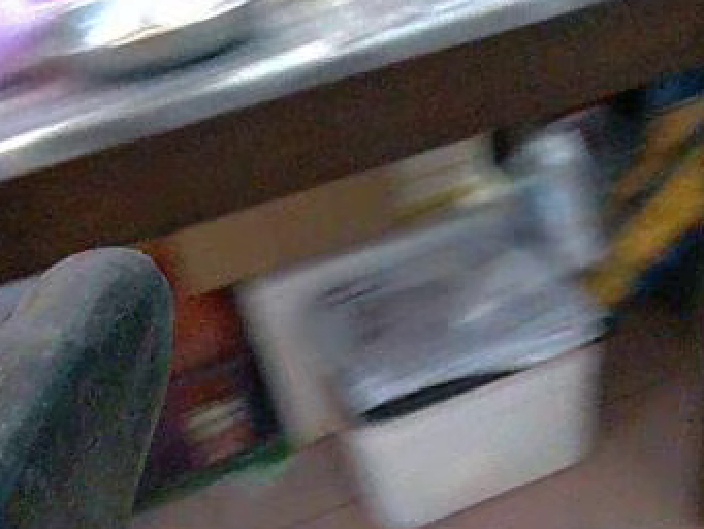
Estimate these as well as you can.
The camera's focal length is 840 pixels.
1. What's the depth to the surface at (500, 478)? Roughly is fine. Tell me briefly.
Somewhere near 107 cm.
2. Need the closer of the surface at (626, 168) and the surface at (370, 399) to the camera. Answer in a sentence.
The nearer one is the surface at (370, 399).
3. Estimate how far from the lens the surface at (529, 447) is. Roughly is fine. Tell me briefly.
Maybe 104 cm.
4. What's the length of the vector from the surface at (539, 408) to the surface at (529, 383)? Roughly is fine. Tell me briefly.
About 6 cm apart.
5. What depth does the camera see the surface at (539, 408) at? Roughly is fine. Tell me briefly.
Around 100 cm.
